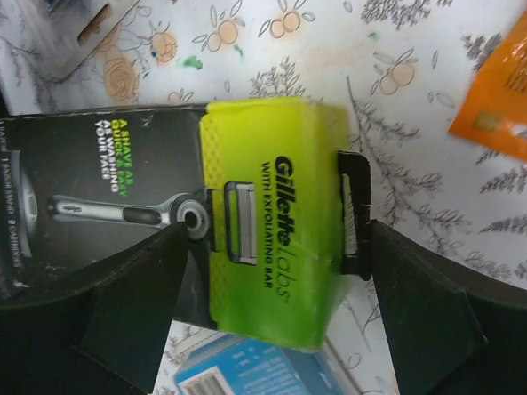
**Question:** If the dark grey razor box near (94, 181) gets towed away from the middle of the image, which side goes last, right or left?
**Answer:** Right.

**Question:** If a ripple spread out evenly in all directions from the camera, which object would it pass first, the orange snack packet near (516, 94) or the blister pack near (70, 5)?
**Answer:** The orange snack packet.

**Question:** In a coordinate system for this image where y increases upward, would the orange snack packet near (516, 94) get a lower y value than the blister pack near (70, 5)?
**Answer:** Yes.

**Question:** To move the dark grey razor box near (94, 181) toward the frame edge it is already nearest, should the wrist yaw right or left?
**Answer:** Right.

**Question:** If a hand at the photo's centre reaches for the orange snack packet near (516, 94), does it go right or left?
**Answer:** Right.

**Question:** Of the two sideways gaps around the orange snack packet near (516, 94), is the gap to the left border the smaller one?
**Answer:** No.

